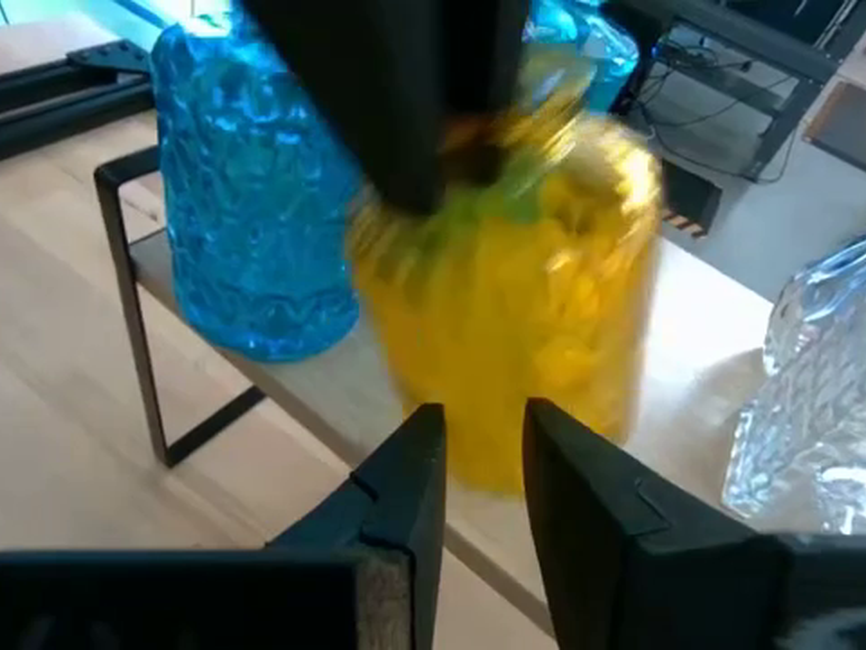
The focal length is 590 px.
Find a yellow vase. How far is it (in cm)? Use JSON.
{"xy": [502, 282], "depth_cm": 9.1}
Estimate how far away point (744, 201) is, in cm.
251.6
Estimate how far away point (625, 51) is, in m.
0.23
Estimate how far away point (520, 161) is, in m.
0.09
